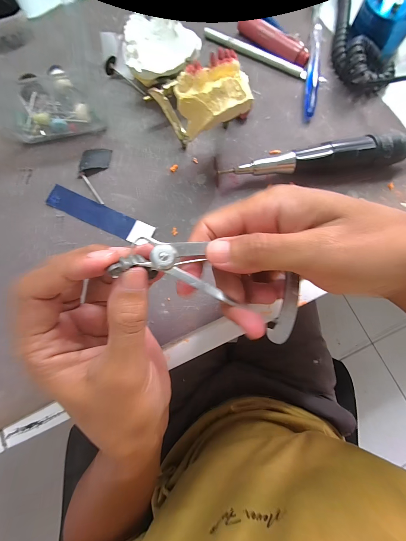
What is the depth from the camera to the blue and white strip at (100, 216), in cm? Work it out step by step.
Edge pixels: (50, 192), (151, 236)
Real size parallel to the image plane ≈ 10.0 cm
Size in pixels = sqrt((151 - 50)^2 + (236 - 192)^2) = 110 px
Focal length ≈ 240 px
Distance = focal length * real size / size in pixels = 240 * 10.0 / 110 = 21.8 cm
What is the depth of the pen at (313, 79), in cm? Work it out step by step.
Edge pixels: (319, 23), (306, 123)
Real size parallel to the image plane ≈ 10.5 cm
Size in pixels = sqrt((319 - 306)^2 + (123 - 23)^2) = 101 px
Distance = focal length * real size / size in pixels = 240 * 10.5 / 101 = 25.0 cm
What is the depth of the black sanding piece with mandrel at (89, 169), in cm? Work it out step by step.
Edge pixels: (108, 149), (99, 203)
Real size parallel to the image plane ≈ 5.1 cm
Size in pixels = sqrt((108 - 99)^2 + (203 - 149)^2) = 55 px
Distance = focal length * real size / size in pixels = 240 * 5.1 / 55 = 22.3 cm
